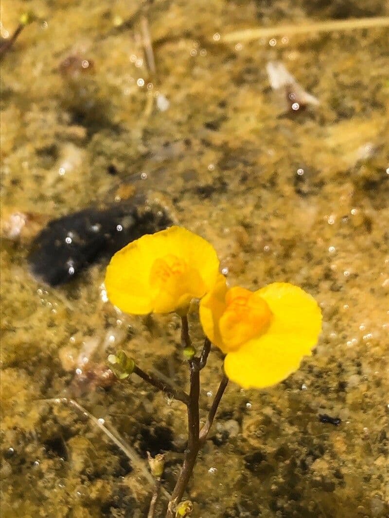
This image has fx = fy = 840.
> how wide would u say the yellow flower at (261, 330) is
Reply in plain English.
1.4 cm, roughly.
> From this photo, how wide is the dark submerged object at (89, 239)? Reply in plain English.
I'd estimate 0.9 cm.
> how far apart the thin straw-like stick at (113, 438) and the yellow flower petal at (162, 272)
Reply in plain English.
About 3.7 cm, straight-line.
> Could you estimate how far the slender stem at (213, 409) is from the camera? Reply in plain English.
I'd estimate 11.0 cm.
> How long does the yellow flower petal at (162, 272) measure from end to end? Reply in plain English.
I'd say 1.4 cm.
